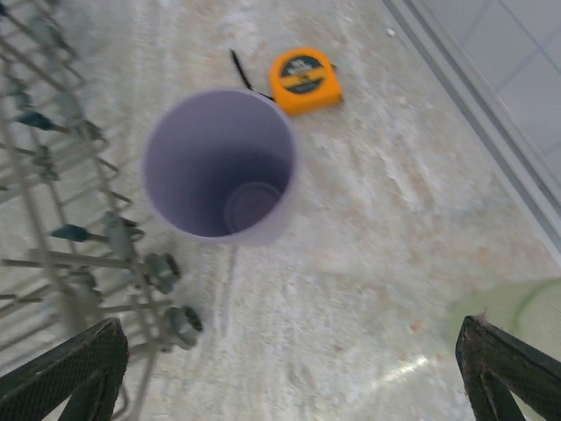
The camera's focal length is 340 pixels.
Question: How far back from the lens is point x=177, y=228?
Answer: 6.9 inches

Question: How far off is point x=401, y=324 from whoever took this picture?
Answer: 10.8 inches

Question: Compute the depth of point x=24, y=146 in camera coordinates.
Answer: 13.3 inches

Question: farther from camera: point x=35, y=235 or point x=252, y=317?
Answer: Point x=252, y=317

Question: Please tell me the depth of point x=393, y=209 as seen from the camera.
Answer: 11.7 inches

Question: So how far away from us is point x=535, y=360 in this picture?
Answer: 2.6 inches

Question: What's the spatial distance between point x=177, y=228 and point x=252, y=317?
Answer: 5.5 inches

